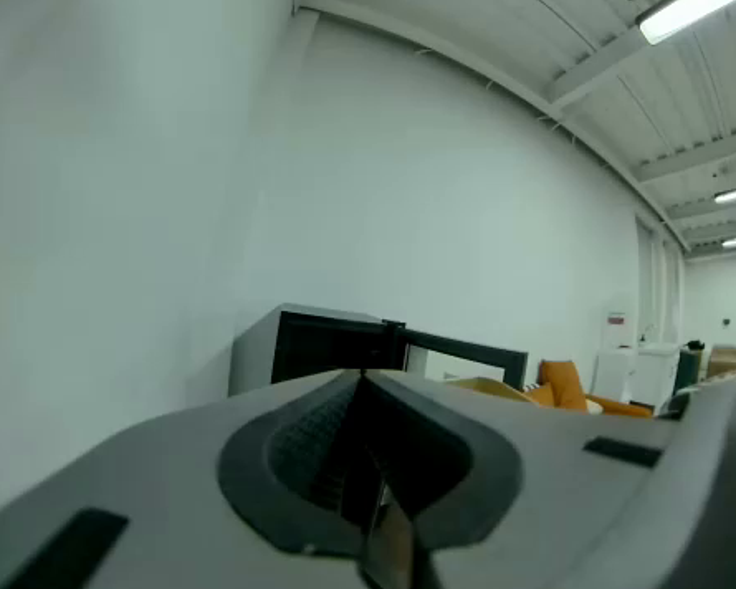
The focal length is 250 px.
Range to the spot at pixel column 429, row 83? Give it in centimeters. 118.8 centimeters
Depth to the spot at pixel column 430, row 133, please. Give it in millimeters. 1207 millimeters
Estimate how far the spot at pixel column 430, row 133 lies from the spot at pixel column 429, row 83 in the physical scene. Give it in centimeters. 38.9 centimeters
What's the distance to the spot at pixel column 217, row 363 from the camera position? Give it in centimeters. 90.4 centimeters
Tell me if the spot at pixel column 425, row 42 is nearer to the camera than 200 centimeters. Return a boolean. true
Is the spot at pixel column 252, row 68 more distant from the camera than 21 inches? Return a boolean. true
